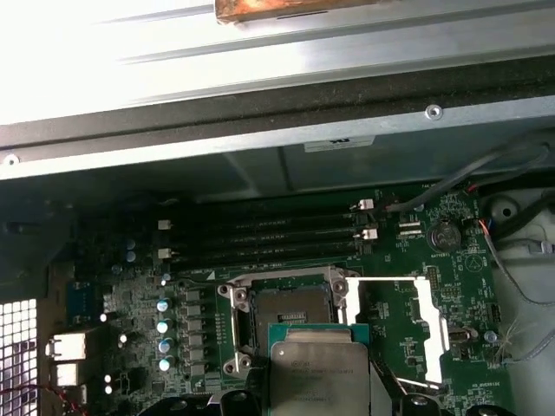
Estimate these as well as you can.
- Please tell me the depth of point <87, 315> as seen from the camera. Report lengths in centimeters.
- 25.3 cm.
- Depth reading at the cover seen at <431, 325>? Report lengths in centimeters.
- 19.1 cm.
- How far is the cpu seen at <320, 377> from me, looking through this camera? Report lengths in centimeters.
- 14.5 cm.
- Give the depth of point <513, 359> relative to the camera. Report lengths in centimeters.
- 24.4 cm.
